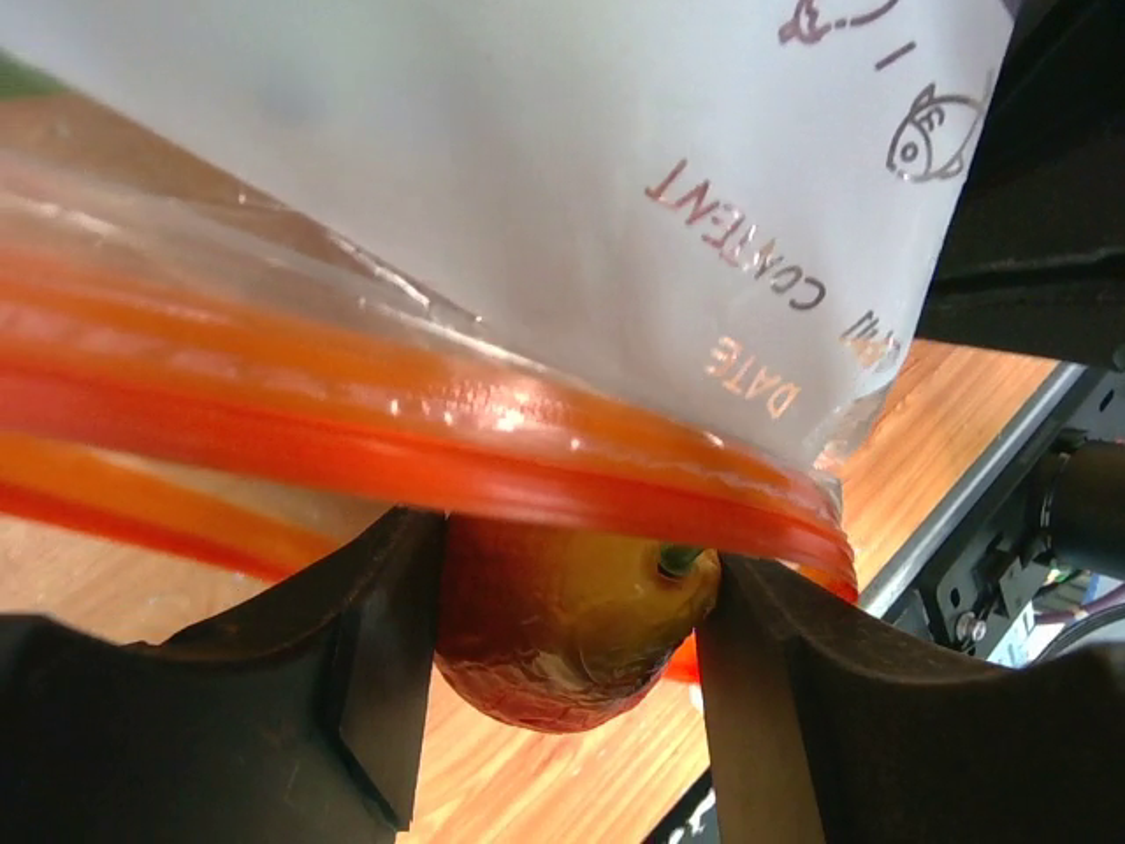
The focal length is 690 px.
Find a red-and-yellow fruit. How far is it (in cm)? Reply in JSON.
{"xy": [559, 642], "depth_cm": 10.6}
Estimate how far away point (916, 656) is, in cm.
6.9
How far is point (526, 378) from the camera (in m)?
0.066
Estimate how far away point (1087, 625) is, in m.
0.365
